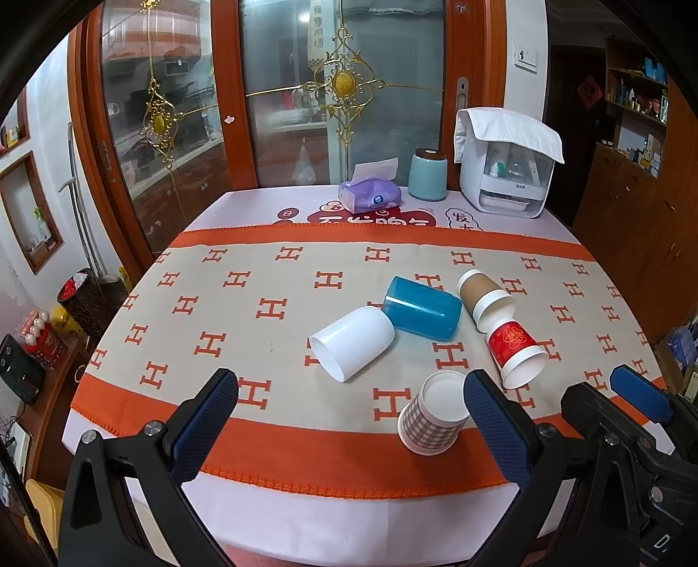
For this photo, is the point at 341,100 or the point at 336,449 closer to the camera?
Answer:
point at 336,449
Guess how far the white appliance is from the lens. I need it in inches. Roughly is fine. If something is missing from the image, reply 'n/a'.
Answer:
22
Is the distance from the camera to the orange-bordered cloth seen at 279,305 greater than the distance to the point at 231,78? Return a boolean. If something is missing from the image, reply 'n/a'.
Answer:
false
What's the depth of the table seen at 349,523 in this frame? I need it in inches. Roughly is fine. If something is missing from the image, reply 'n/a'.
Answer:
8
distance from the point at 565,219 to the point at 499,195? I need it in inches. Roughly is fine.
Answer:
81
